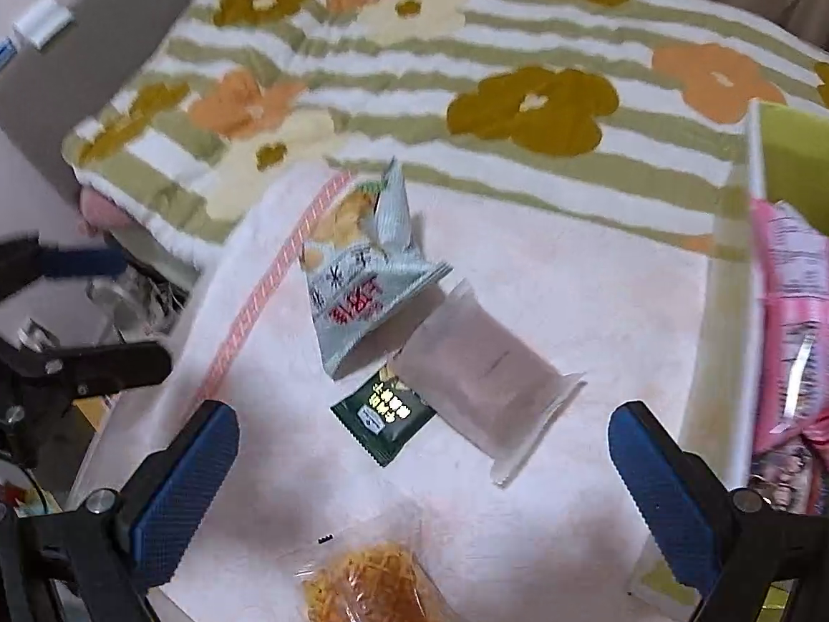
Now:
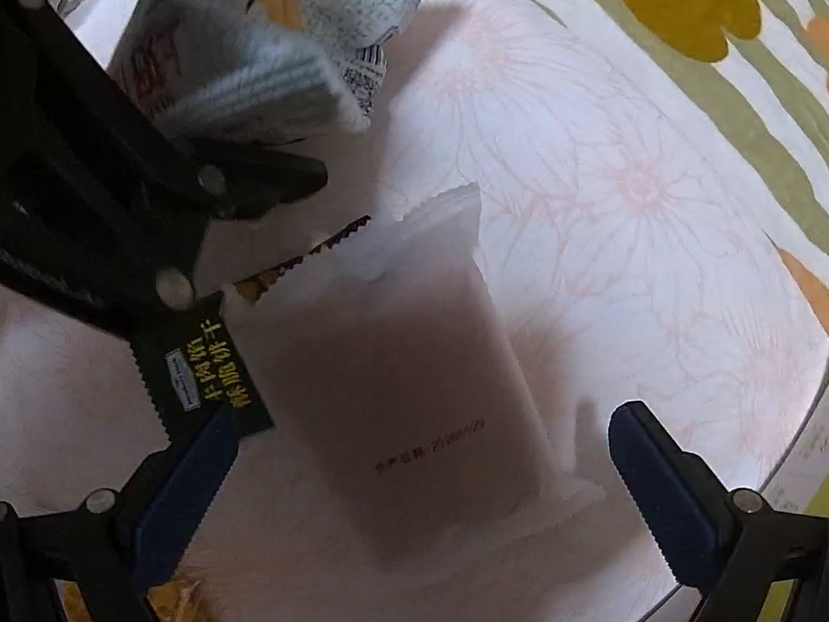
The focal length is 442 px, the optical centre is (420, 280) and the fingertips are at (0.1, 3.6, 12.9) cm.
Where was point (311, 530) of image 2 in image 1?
[464, 470]
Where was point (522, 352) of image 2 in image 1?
[521, 338]
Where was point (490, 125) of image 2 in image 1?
[464, 258]
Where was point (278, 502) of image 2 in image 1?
[441, 462]
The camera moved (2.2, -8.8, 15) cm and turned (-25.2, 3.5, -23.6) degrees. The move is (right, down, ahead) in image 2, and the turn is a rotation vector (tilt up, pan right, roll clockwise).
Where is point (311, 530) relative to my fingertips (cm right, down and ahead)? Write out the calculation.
Same point in image 1: (464, 470)
Lens distortion: large, but it has little effect on this depth
Corrected for the turn = (464, 470) rotated by (25.2, -3.5, 23.6) degrees = (400, 266)
Disparity in y = 266 - 530 = -264 px
Pixels from centre = 266 - 280 = -14 px
Depth = (focal length · move down - pixels from centre · move ahead) / disparity = (442 · (-8.8) - (-14) · 15) / (-264) = (-3889.6 - (-210)) / (-264) = -3679.6 / (-264) = 13.9 cm
Right of the camera ≈ -4.0 cm
Down from the camera ≈ 9.1 cm
From the fingertips = (right, down, depth) - fingertips = (-4.0, 9.1, 13.9) - (0.1, 3.6, 12.9) = (-4.1, 5.5, 1.0) cm
Would the fingertips close on that exact spot? no
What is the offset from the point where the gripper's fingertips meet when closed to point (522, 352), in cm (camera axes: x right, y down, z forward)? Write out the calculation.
Same point in image 1: (521, 338)
Lens distortion: small
Corrected for the turn = (521, 338) rotated by (25.2, -3.5, 23.6) degrees = (504, 176)
Disparity in y = 176 - 352 = -176 px
Pixels from centre = 176 - 280 = -104 px
Depth = (focal length · move down - pixels from centre · move ahead) / disparity = (442 · (-8.8) - (-104) · 15) / (-176) = (-3889.6 - (-1560)) / (-176) = -2329.6 / (-176) = 13.2 cm
Right of the camera ≈ 3.2 cm
Down from the camera ≈ 2.2 cm
From the fingertips = (right, down, depth) - fingertips = (3.2, 2.2, 13.2) - (0.1, 3.6, 12.9) = (3.1, -1.4, 0.3) cm
Would the fingertips close on that exact spot? maybe
